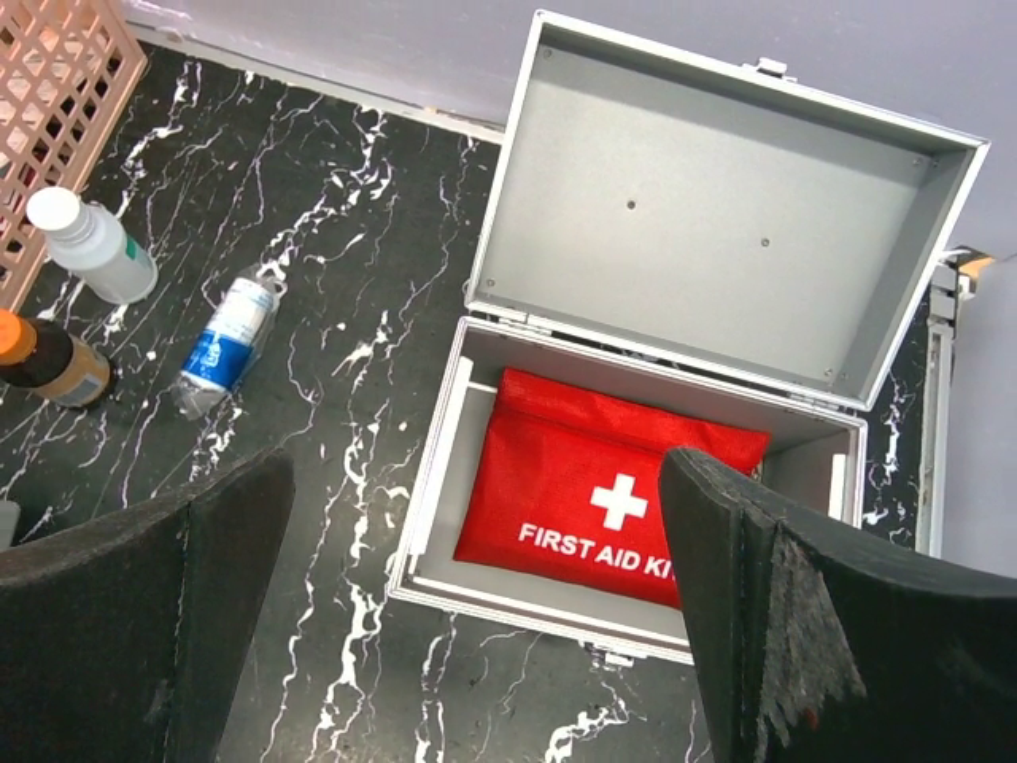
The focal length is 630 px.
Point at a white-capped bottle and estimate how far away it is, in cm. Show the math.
Location: (89, 242)
Edge pixels: (32, 197), (149, 290)
Size in pixels = √((149 - 32)² + (290 - 197)²) = 149 px
Actual size ≈ 9.7 cm
Depth = focal length × actual size / size in pixels = 630 × 9.7 / 149 = 41.0 cm
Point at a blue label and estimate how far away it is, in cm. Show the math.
Location: (216, 361)
Edge pixels: (194, 347), (242, 371)
Size in pixels = √((242 - 194)² + (371 - 347)²) = 54 px
Actual size ≈ 3.5 cm
Depth = focal length × actual size / size in pixels = 630 × 3.5 / 54 = 40.8 cm
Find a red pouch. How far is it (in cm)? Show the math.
Location: (563, 504)
Edge pixels: (589, 585), (635, 405)
Size in pixels = √((635 - 589)² + (585 - 405)²) = 186 px
Actual size ≈ 12.6 cm
Depth = focal length × actual size / size in pixels = 630 × 12.6 / 186 = 42.7 cm
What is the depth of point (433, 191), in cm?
51.4
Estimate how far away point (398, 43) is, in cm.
49.9
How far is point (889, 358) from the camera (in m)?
0.37
